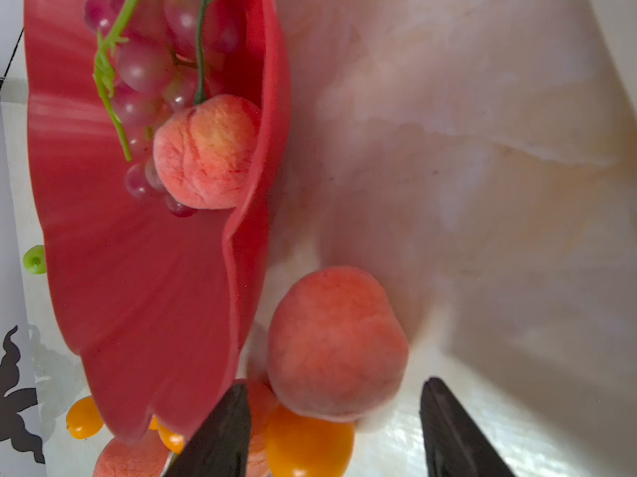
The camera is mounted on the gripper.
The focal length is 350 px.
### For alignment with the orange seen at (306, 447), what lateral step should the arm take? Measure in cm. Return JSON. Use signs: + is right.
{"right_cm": -0.8}

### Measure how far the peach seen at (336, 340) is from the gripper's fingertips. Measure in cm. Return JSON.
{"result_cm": 1.6}

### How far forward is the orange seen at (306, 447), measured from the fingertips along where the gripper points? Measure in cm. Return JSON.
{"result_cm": 0.5}

